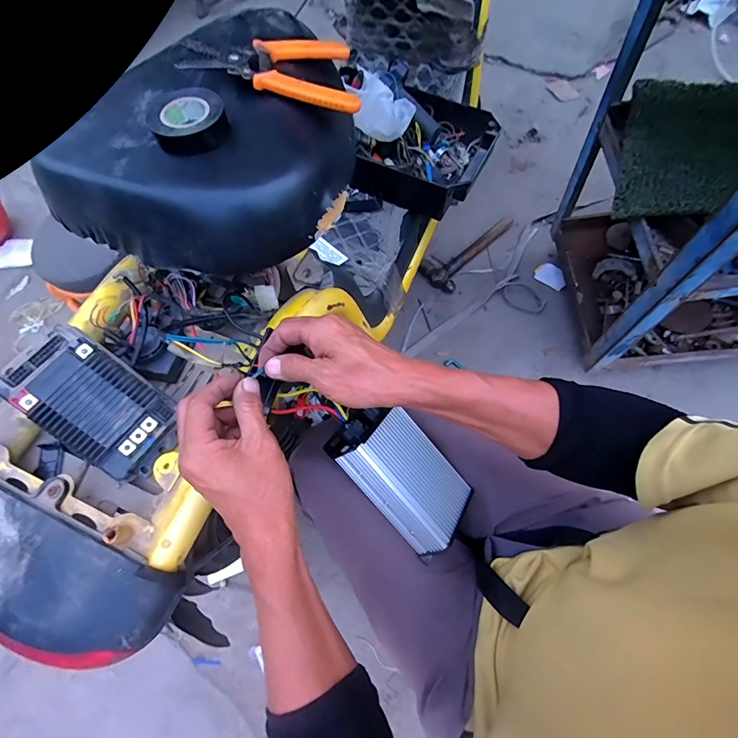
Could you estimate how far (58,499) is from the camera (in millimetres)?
365

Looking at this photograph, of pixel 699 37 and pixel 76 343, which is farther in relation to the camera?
pixel 699 37

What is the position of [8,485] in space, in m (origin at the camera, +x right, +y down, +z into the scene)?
(-0.335, 0.108, 0.370)

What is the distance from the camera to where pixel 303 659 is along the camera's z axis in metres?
0.294

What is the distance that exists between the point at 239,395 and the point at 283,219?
15.2 cm

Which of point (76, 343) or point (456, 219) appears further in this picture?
point (456, 219)

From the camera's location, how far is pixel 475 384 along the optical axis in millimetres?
339

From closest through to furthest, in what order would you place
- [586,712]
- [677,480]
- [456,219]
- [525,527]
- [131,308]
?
[586,712]
[677,480]
[131,308]
[525,527]
[456,219]

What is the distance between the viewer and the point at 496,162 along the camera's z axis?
1.141 m

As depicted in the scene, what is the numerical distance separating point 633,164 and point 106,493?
0.863 meters

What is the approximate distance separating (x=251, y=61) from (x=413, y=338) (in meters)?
0.734

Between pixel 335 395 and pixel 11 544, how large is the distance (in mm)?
309

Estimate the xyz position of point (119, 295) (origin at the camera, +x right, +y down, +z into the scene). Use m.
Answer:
(-0.299, -0.088, 0.476)

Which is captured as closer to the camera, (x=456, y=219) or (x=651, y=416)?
(x=651, y=416)

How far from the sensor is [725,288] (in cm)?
57.5

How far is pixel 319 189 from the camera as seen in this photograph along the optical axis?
1.121 feet

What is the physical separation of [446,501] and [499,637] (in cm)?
14.7

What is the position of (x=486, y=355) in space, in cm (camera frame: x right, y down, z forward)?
(29.6, -3.5, 100.1)

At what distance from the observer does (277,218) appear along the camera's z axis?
1.076 ft

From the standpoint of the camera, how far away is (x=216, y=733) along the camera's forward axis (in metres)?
0.749

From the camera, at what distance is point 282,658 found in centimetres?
29.6

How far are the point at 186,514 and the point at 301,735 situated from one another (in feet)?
0.641

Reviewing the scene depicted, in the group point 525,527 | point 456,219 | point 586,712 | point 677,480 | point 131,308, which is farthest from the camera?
point 456,219
